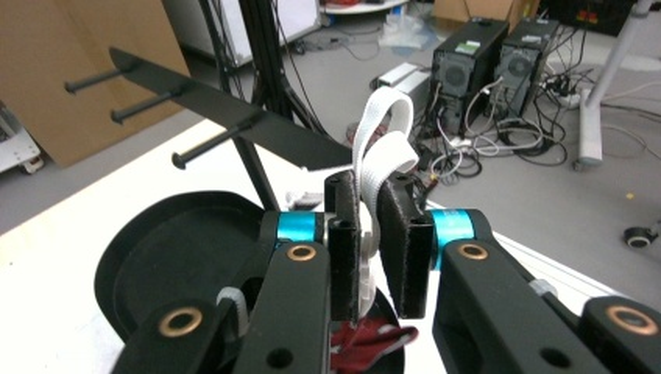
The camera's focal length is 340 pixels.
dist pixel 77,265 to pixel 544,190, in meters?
1.360 m
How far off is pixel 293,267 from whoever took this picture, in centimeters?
6.5 cm
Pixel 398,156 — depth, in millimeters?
104 mm
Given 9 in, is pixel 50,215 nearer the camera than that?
no
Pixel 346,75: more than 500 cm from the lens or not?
no
